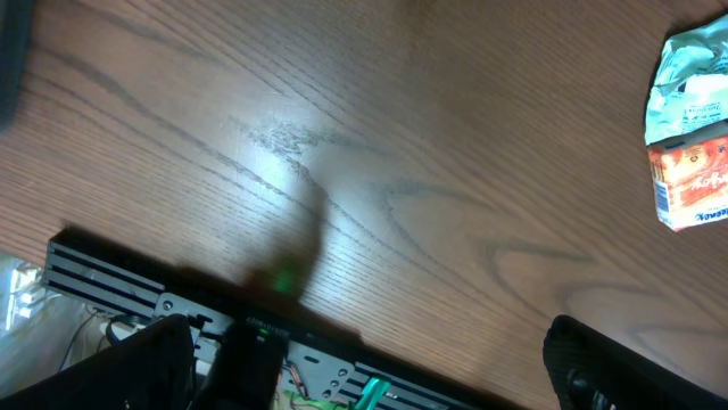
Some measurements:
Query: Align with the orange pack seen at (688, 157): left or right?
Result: right
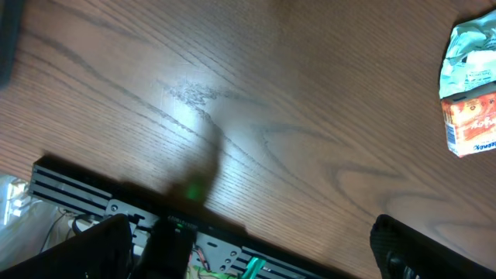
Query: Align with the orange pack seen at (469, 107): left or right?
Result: right
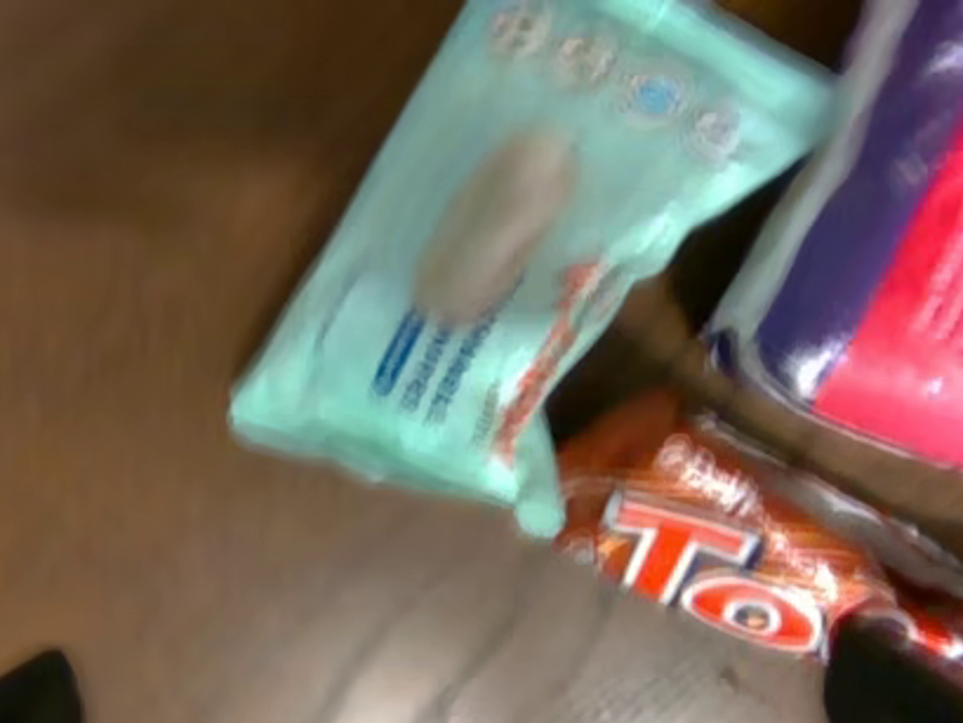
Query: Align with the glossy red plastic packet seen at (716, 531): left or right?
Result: right
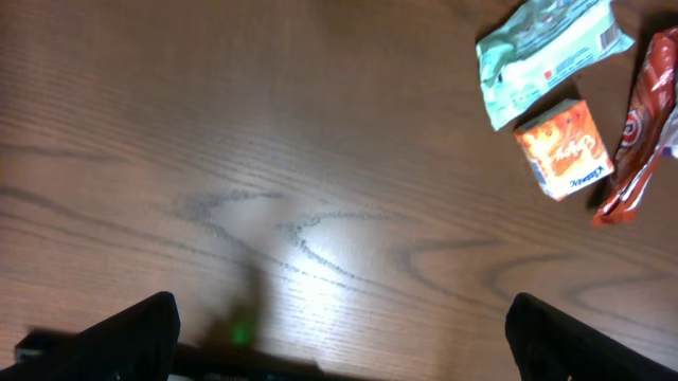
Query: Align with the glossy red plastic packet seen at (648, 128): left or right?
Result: right
